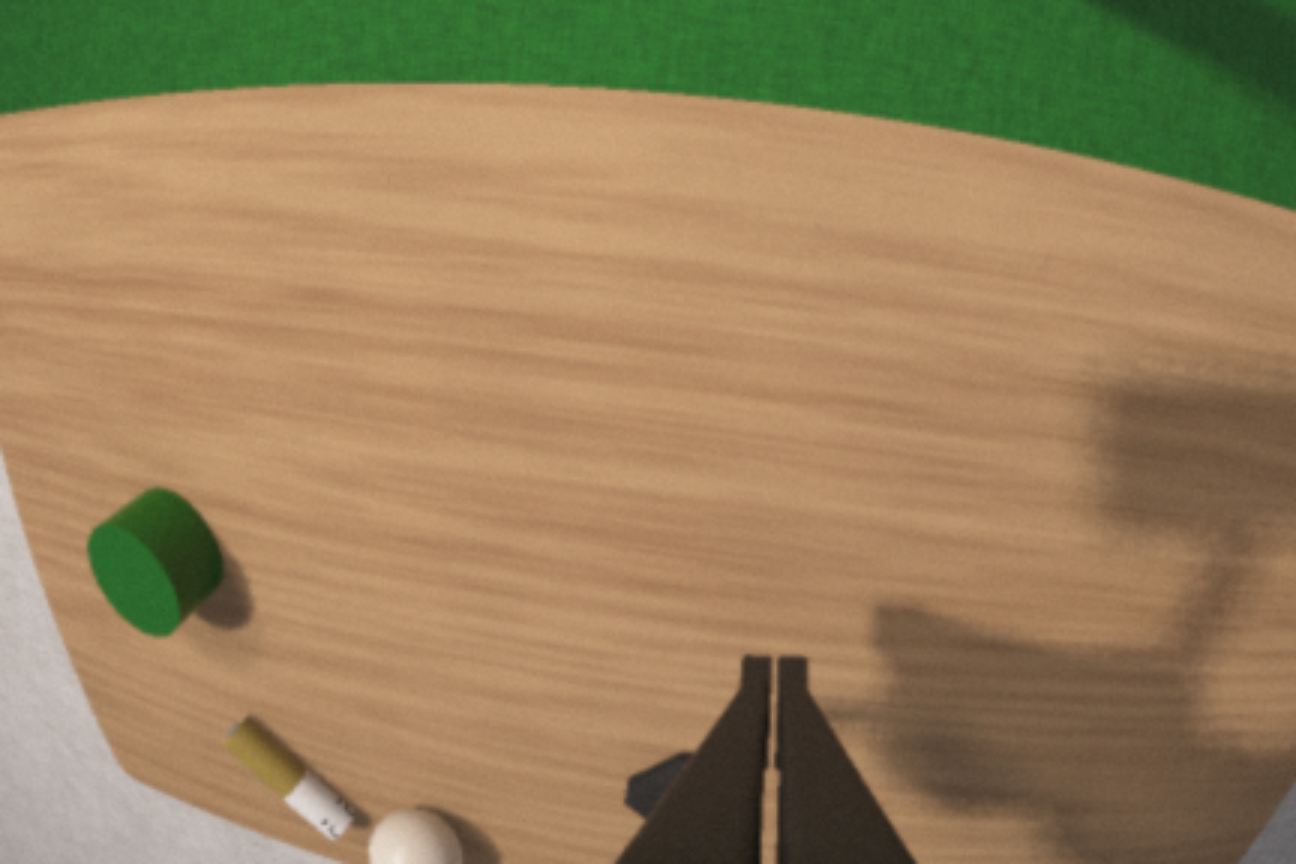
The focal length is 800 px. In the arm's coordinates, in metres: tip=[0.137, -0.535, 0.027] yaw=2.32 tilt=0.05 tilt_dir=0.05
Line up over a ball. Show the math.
Ball: at (415, 853)
Going straight down, the gripper lands at: (785, 532)
Gap right in the picture ~ -0.140 m
Gap up in the picture ~ -0.143 m
Picture right, in the arm's axes = (cos(yaw), sin(yaw)) = (cos(2.32), sin(2.32)) = (-0.681, 0.732)
Picture up, in the arm's axes = (-sin(yaw), cos(yaw)) = (-0.732, -0.681)
Move = gap right * picture right + gap up * picture up = -0.140 * (-0.681, 0.732) + (-0.143) * (-0.732, -0.681) = (0.200, -0.005) m
New position = tip + move = (0.137, -0.535) + (0.200, -0.005) = (0.337, -0.540) m
Distance to move = sqrt(0.200**2 + (-0.005)**2) = 0.200 m
Already lined up (within 0.02 m)? 0.200 >= 0.02, so no
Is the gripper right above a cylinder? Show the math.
Cylinder: at (154, 562)
Going straight down, the gripper lands at: (785, 532)
Gap right in the picture ~ -0.215 m
Gap up in the picture ~ -0.014 m
Picture right, in the arm's axes = (cos(yaw), sin(yaw)) = (cos(2.32), sin(2.32)) = (-0.681, 0.732)
Picture up, in the arm's axes = (-sin(yaw), cos(yaw)) = (-0.732, -0.681)
Move = gap right * picture right + gap up * picture up = -0.215 * (-0.681, 0.732) + (-0.014) * (-0.732, -0.681) = (0.157, -0.148) m
New position = tip + move = (0.137, -0.535) + (0.157, -0.148) = (0.294, -0.683) m
Distance to move = sqrt(0.157**2 + (-0.148)**2) = 0.216 m
Lined up (within 0.02 m)? 0.216 >= 0.02, so no
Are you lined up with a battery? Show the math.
Battery: at (289, 778)
Going straight down, the gripper lands at: (785, 532)
Gap right in the picture ~ -0.207 m
Gap up in the picture ~ -0.133 m
Picture right, in the arm's axes = (cos(yaw), sin(yaw)) = (cos(2.32), sin(2.32)) = (-0.681, 0.732)
Picture up, in the arm's axes = (-sin(yaw), cos(yaw)) = (-0.732, -0.681)
Move = gap right * picture right + gap up * picture up = -0.207 * (-0.681, 0.732) + (-0.133) * (-0.732, -0.681) = (0.238, -0.061) m
New position = tip + move = (0.137, -0.535) + (0.238, -0.061) = (0.375, -0.596) m
Distance to move = sqrt(0.238**2 + (-0.061)**2) = 0.246 m
Lined up (within 0.02 m)? 0.246 >= 0.02, so no
